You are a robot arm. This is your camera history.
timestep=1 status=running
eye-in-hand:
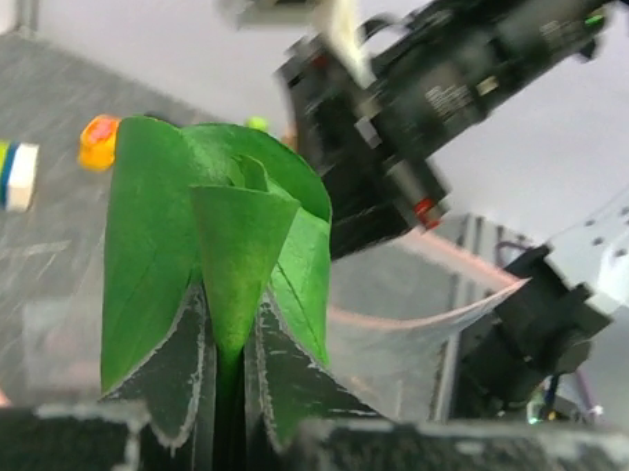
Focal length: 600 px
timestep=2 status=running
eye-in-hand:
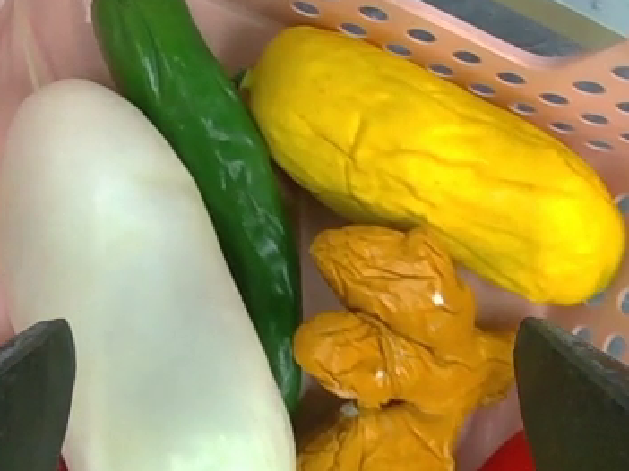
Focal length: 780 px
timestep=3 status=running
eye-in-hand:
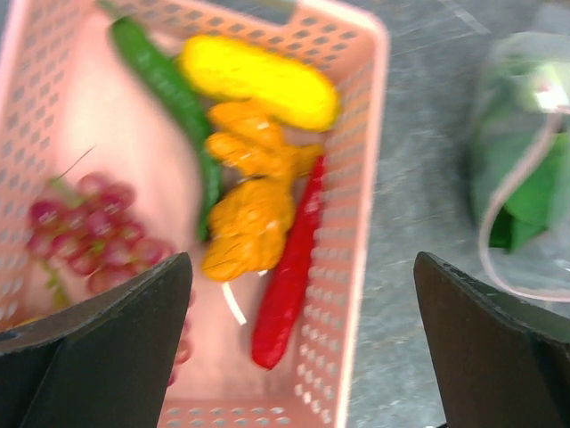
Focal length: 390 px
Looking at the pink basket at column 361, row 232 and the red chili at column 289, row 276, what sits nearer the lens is the pink basket.
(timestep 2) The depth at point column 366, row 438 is 0.222 m.
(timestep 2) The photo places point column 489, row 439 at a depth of 0.254 m.
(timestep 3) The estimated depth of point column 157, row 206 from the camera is 0.286 m.
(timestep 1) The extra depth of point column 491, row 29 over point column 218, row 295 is 0.165 m.
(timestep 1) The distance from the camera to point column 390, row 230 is 0.327 m.
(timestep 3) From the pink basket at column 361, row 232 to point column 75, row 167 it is 0.200 m.
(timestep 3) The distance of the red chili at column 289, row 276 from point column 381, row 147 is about 0.149 m.
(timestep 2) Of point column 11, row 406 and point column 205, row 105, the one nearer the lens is point column 11, row 406.
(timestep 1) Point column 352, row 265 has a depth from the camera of 0.677 m.
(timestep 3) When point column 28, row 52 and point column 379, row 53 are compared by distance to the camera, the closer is point column 28, row 52.
